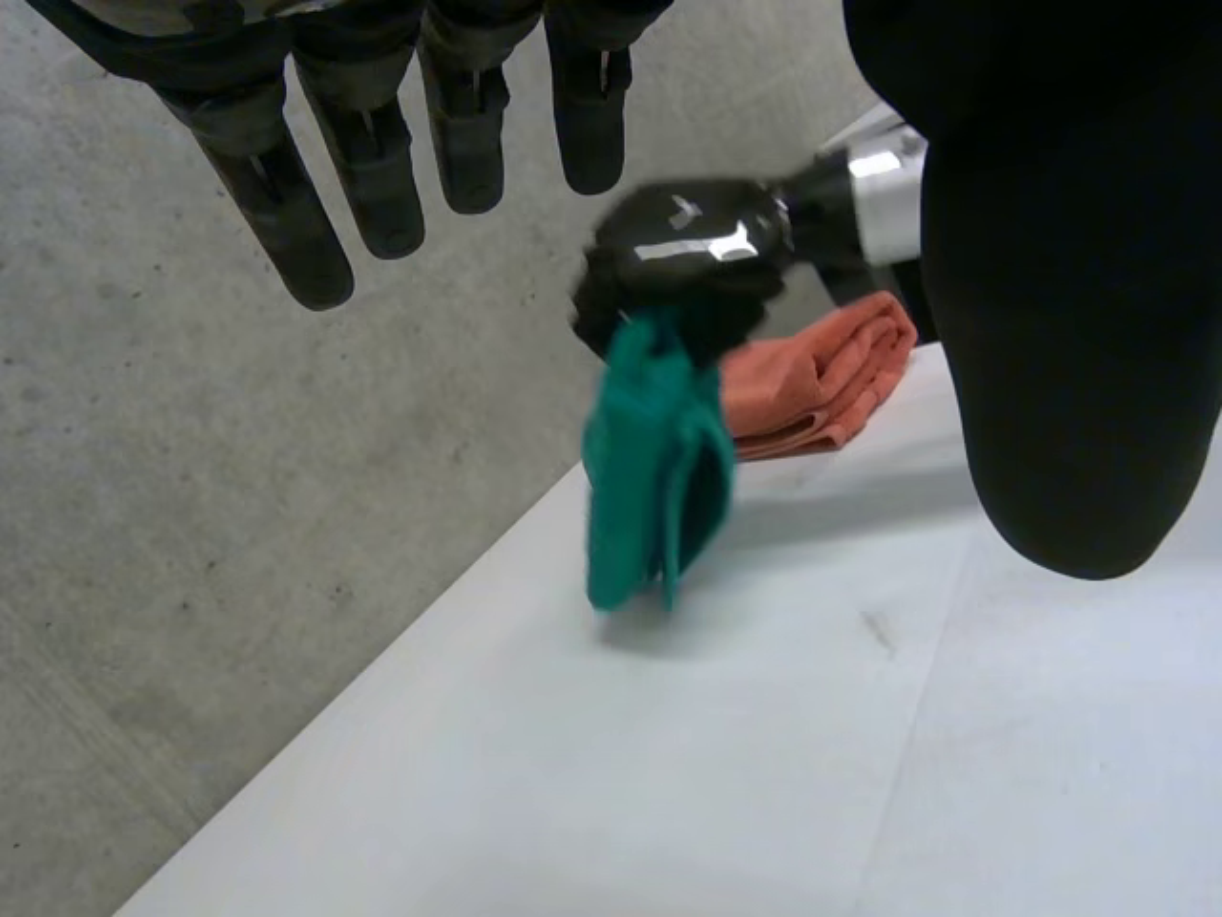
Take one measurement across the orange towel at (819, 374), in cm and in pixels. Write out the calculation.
Physical span ~ 10.7 cm
Edges: (802, 330), (847, 442)
Apparent span = sqrt((847 - 802)**2 + (442 - 330)**2) = 121 px
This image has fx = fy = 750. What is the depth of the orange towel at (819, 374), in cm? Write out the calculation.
Depth = focal length * physical span / apparent span = 750 * 10.7 / 121 = 66.3 cm
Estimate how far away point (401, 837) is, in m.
0.458
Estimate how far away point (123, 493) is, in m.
0.604
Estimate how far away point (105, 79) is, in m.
0.641
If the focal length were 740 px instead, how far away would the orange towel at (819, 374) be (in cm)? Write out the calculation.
Depth = focal length * physical span / apparent span = 740 * 10.7 / 121 = 65.4 cm
